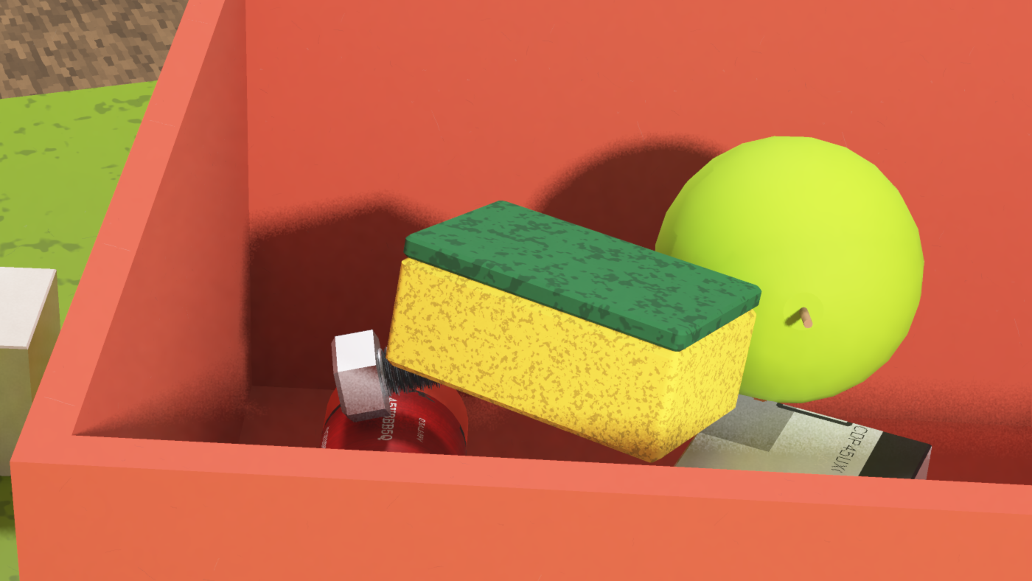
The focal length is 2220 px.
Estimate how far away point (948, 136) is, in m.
0.734
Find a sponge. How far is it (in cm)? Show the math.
Pixel: (572, 327)
Edge pixels: (400, 272), (739, 385)
Size in the image = sqrt((739 - 400)^2 + (385 - 272)^2) = 357 px
True size: about 10.0 cm
Distance from the camera = focal length * true size / size in the image = 2220 * 10.0 / 357 = 62.2 cm
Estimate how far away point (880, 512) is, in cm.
45.7
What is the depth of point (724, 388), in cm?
61.4
